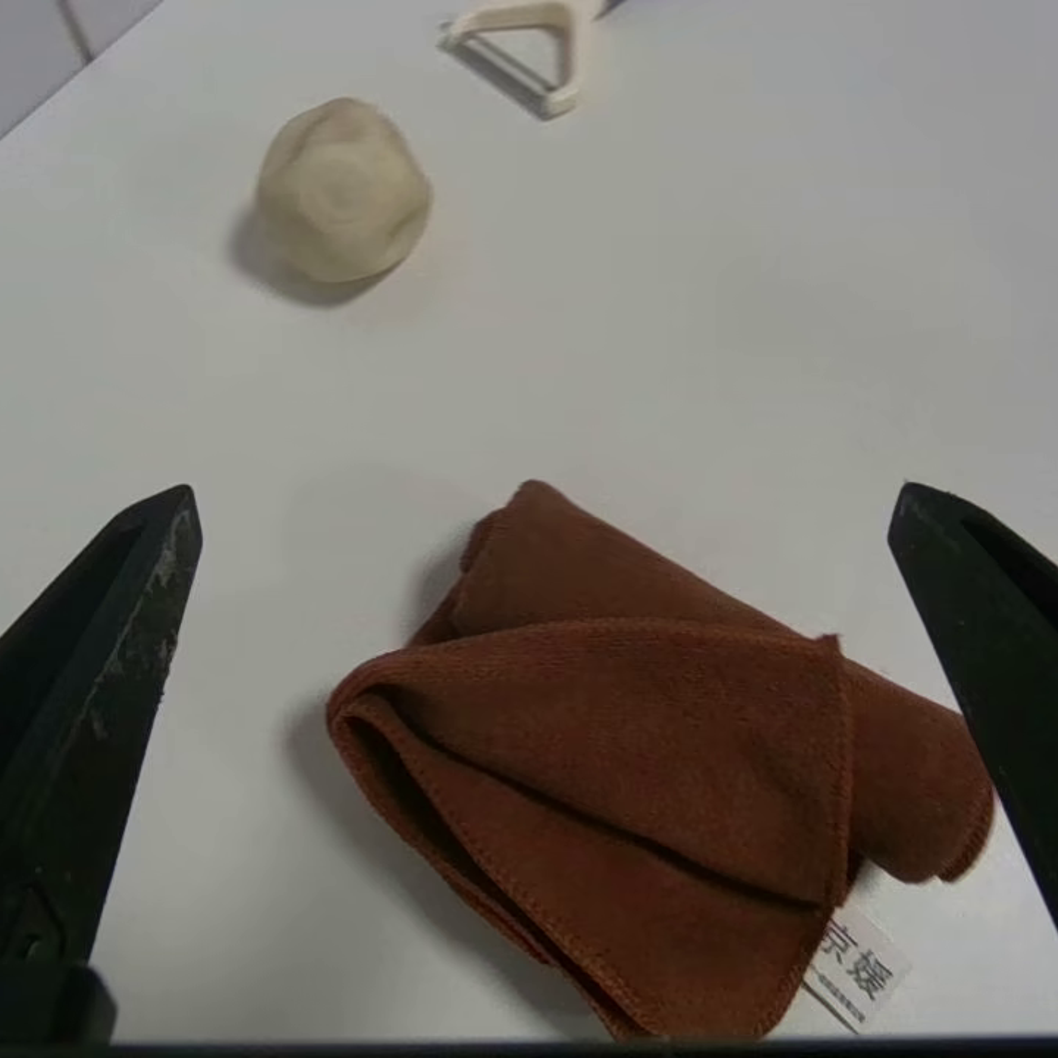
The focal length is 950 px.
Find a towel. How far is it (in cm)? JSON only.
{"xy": [637, 758], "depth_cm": 26.3}
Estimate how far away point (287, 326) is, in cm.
36.5
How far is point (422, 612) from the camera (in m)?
0.321
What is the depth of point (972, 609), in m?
0.101
